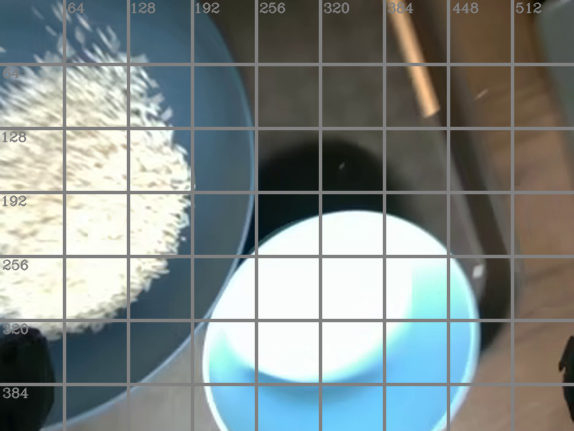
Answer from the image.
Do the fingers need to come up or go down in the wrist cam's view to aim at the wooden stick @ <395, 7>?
Up.
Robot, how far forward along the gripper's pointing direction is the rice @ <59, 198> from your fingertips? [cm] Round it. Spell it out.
Fourteen centimetres.
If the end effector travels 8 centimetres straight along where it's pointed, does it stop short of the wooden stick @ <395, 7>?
Yes.
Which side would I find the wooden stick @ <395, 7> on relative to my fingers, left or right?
Right.
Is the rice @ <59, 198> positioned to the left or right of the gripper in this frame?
Left.
